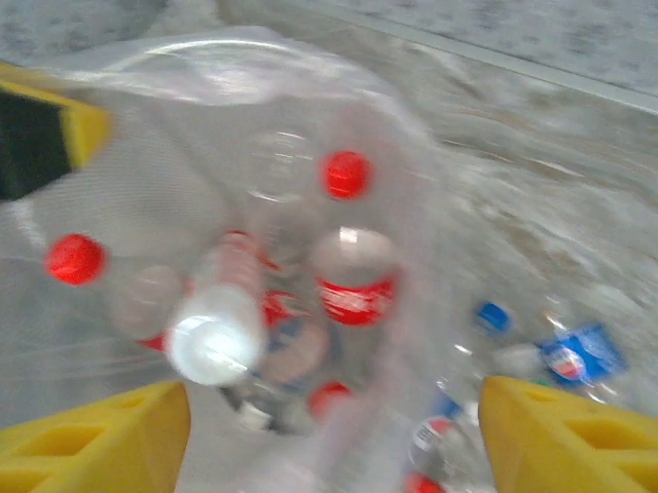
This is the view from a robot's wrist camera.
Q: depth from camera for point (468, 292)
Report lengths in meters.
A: 0.428 m
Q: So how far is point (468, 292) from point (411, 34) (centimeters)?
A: 37.7 cm
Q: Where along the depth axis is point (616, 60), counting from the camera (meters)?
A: 0.468 m
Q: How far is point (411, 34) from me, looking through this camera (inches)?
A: 22.2 in
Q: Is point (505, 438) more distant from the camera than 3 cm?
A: Yes
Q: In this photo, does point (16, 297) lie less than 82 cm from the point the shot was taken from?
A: Yes
